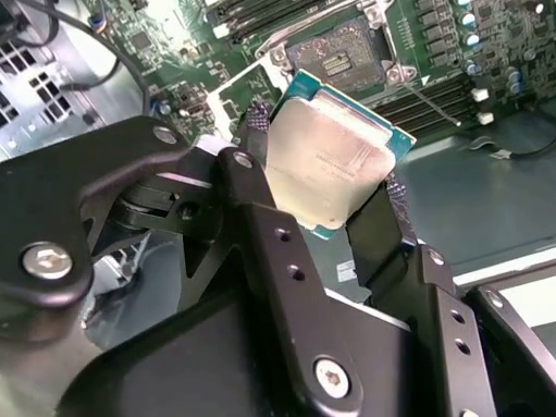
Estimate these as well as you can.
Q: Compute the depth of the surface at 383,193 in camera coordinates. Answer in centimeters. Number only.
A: 14.6
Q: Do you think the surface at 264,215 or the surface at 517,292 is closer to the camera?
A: surface at 264,215
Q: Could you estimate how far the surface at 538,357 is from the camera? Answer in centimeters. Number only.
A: 9.4
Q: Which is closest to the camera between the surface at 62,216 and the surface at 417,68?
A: surface at 62,216
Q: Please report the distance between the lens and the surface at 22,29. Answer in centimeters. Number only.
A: 31.8
